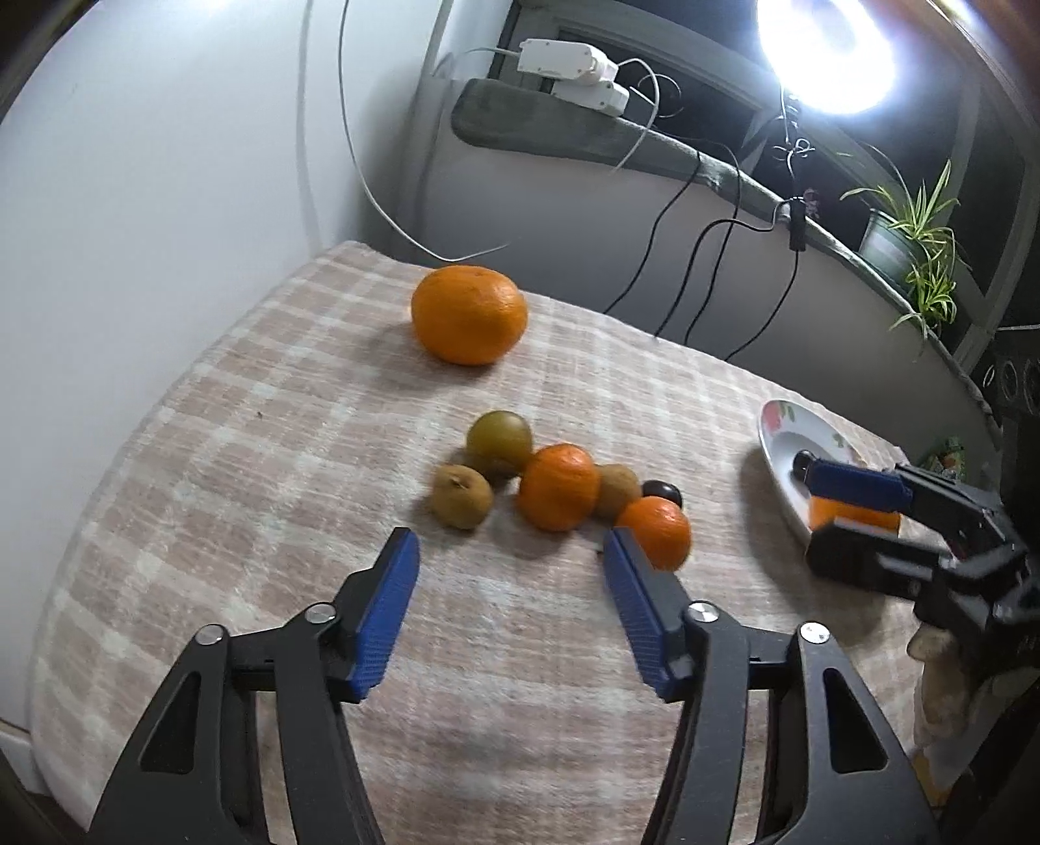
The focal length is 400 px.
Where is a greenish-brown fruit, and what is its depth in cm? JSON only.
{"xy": [498, 439], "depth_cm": 18.0}
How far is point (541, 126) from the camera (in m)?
0.355
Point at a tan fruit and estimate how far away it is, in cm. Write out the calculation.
Location: (462, 498)
Edges: (428, 489), (492, 505)
Span in the image = sqrt((492 - 428)^2 + (505 - 489)^2) = 66 px
Physical span ≈ 2.7 cm
Depth = focal length * physical span / span in the image = 400 * 2.7 / 66 = 16.4 cm
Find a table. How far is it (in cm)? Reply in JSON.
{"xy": [195, 467], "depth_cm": 14.4}
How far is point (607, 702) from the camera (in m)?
0.125
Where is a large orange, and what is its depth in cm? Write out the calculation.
Location: (470, 314)
Edges: (411, 315), (528, 315)
Span in the image = 528 - 411 = 117 px
Physical span ≈ 7.1 cm
Depth = focal length * physical span / span in the image = 400 * 7.1 / 117 = 24.3 cm
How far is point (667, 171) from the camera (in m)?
0.362
